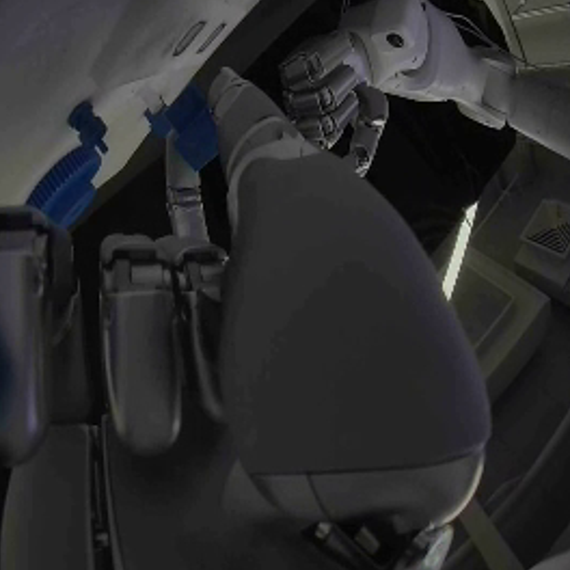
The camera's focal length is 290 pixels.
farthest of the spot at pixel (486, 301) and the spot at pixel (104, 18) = The spot at pixel (486, 301).
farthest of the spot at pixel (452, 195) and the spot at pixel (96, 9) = The spot at pixel (452, 195).
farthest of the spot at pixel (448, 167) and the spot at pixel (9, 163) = The spot at pixel (448, 167).
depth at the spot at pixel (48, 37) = 2.0 inches.
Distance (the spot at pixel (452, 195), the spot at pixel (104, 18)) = 60.9 inches.
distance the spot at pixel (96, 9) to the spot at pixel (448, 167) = 59.2 inches.
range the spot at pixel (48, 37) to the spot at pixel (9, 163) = 2.3 inches.
